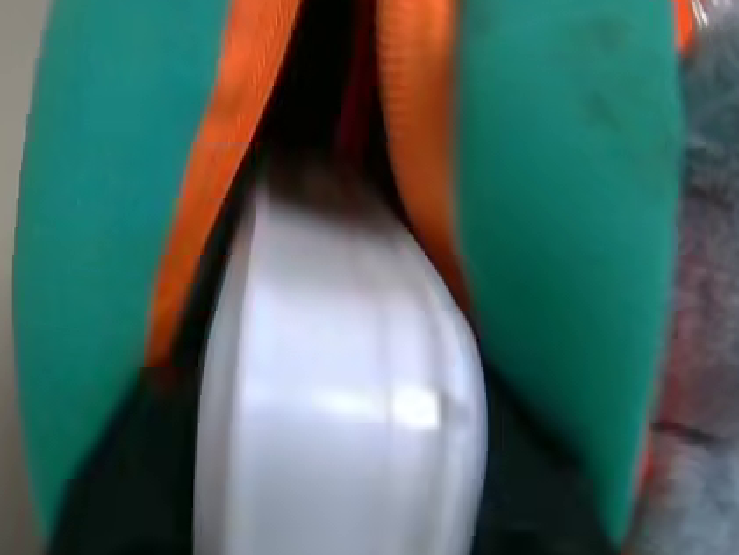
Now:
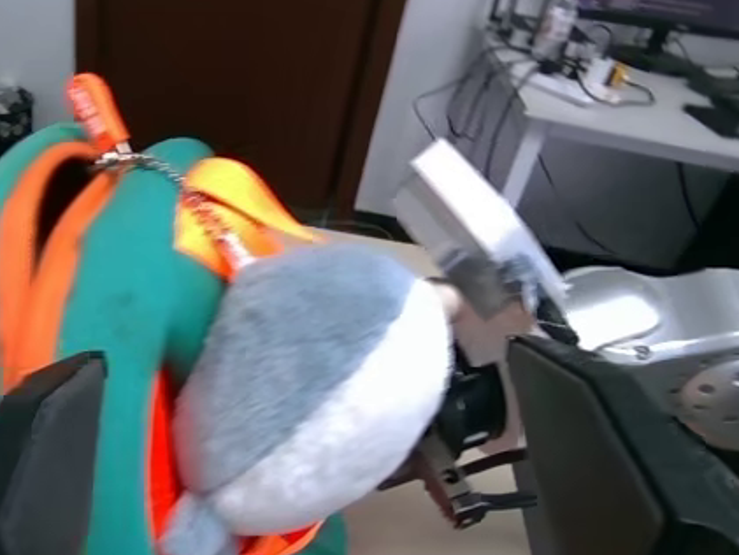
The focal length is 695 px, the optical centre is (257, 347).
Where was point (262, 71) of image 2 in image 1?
out of view
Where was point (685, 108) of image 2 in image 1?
out of view
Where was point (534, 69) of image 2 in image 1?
out of view
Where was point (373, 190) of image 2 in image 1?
hidden
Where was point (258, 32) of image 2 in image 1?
out of view
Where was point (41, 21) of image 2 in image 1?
out of view
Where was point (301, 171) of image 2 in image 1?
hidden
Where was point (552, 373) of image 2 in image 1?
on the gripper
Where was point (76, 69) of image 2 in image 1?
out of view
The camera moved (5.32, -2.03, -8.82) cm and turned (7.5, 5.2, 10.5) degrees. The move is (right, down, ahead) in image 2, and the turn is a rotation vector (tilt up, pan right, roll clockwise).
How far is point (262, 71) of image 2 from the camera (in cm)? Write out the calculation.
In image 1: out of view, so can't triangulate
Depth by eye ≈ 202.5 cm
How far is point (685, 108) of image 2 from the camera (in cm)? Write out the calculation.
In image 1: out of view, so can't triangulate
Depth by eye ≈ 148.9 cm
